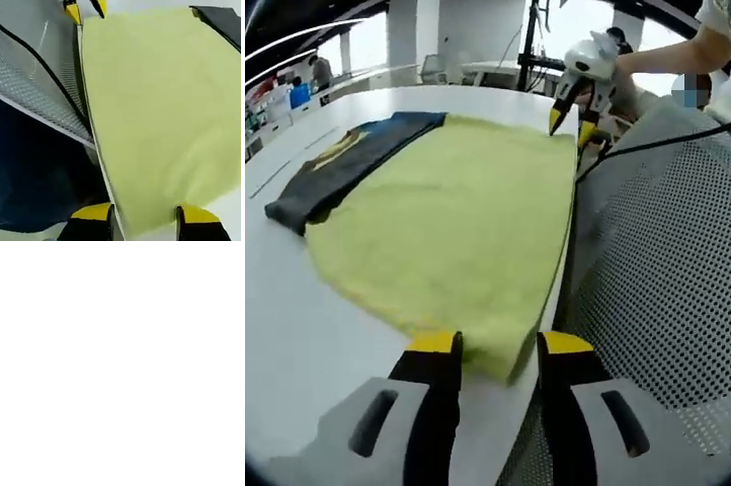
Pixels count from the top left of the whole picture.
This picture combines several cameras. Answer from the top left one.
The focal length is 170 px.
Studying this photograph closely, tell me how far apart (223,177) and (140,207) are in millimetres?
75

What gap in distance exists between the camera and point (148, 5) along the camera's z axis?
1.065 ft

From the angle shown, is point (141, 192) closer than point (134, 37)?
Yes

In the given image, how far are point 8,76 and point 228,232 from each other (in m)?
0.219

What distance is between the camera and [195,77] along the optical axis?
7.02 inches

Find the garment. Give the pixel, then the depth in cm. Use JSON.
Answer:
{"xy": [176, 104], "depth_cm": 16.1}

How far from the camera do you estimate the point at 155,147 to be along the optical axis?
0.140 metres

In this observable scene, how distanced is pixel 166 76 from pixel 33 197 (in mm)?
240

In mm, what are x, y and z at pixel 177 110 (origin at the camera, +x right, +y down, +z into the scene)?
(56, -10, 157)

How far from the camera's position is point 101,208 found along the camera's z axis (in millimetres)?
99

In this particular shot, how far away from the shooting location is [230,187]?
0.110 m

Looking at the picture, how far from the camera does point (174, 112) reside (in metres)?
0.156

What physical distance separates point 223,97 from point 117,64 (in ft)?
0.441

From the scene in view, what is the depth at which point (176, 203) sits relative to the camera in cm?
11.3

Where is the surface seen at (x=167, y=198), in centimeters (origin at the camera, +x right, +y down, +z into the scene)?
(3.5, 6.1, 11.5)

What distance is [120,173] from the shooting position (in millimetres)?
131

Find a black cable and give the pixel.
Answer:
(34, 53)

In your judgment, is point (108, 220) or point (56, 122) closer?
point (108, 220)
